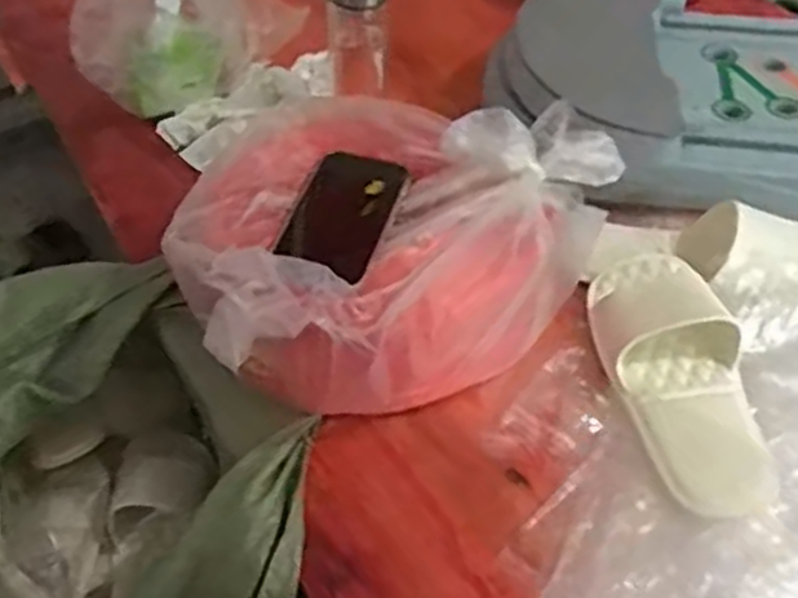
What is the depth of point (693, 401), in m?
0.674
